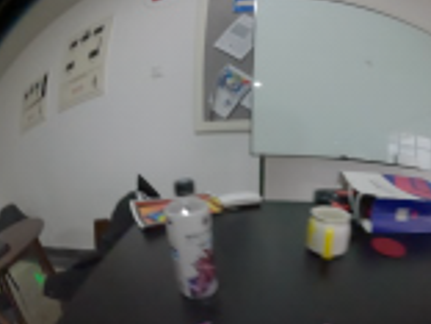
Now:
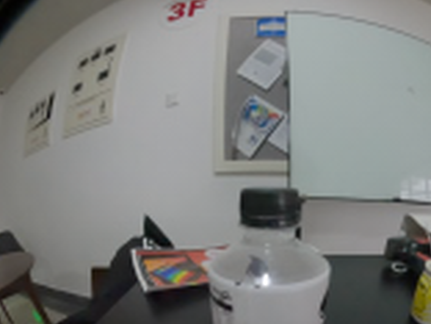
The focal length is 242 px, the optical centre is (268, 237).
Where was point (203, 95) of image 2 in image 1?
[184, 66]
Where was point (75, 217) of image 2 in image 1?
[74, 179]
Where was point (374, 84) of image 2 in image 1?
[331, 58]
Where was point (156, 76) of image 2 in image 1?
[142, 51]
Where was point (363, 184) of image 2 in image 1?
[314, 144]
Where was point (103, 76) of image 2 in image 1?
[93, 54]
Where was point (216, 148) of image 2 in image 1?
[196, 111]
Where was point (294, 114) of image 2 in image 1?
[256, 88]
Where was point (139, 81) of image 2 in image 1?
[127, 57]
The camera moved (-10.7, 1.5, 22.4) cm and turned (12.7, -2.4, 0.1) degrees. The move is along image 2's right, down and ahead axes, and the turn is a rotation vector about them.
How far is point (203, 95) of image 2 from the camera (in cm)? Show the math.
In image 1: (184, 66)
Lens distortion: too large to triangulate
Depth by eye ≈ 114.2 cm
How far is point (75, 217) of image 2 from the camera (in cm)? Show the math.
In image 1: (74, 179)
Lens distortion: too large to triangulate
Depth by eye ≈ 132.1 cm
